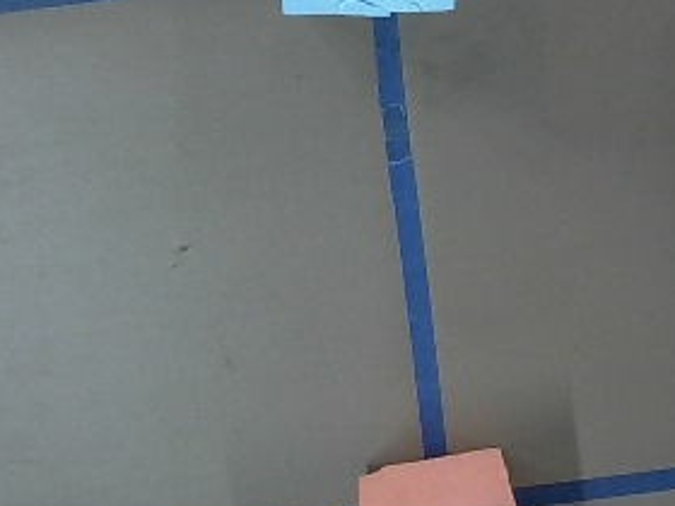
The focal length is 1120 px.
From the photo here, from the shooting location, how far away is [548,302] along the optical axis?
46.8 cm

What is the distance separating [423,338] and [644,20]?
159 mm

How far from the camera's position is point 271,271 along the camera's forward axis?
468mm

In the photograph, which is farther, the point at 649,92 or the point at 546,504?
the point at 546,504

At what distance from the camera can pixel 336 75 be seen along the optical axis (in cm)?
44.5

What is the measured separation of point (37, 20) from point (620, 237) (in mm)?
251

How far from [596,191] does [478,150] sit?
0.170 ft

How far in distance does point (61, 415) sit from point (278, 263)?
11.3 cm

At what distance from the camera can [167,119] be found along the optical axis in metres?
0.452

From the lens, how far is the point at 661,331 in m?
0.469

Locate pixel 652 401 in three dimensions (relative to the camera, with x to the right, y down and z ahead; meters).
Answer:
(0.134, 0.063, 0.478)

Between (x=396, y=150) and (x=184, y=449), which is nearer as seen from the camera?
(x=396, y=150)

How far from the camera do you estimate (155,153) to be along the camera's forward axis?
45.6 centimetres

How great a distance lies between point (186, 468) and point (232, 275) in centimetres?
8.8

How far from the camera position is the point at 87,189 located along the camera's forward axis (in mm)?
461

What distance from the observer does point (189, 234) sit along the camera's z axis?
46.5 cm

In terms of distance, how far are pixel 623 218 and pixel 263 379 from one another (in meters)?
0.164

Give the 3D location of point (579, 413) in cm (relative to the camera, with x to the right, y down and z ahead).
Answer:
(10.3, 6.8, 48.0)

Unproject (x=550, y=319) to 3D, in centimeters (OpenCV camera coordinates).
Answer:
(8.9, 2.8, 47.0)

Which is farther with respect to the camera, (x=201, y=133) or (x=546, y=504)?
(x=546, y=504)

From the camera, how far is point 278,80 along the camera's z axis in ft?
1.464
